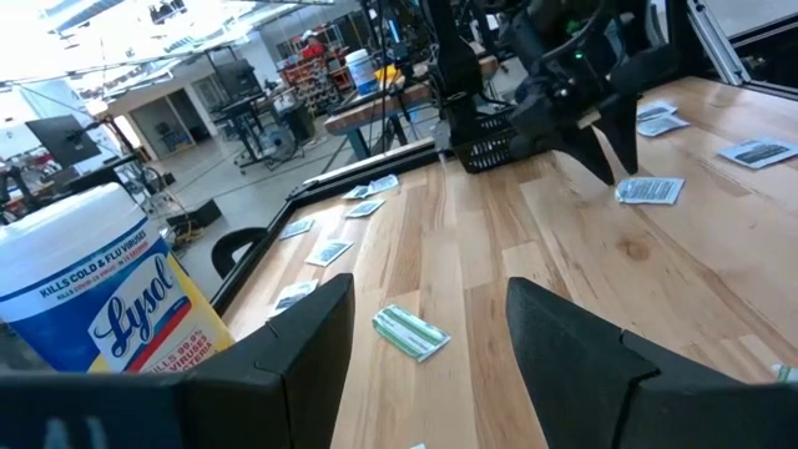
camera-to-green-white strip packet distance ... 36.7 cm
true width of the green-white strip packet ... 3.6 cm
